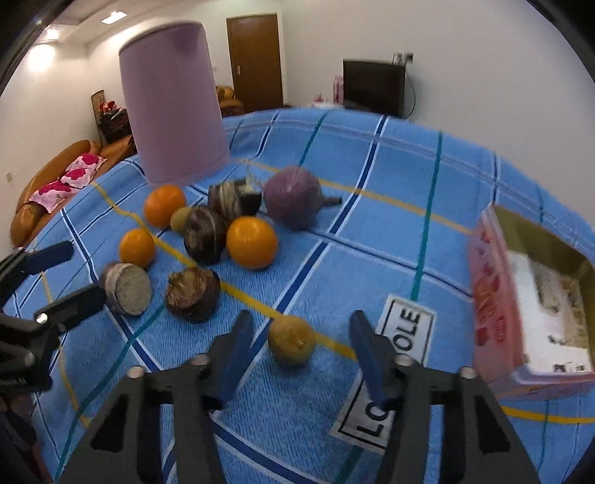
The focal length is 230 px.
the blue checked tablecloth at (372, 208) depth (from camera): 21.1 centimeters
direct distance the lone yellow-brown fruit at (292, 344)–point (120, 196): 34.7 centimeters
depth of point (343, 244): 18.0 centimeters
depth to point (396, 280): 15.2 centimeters
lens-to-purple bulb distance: 16.3 centimeters
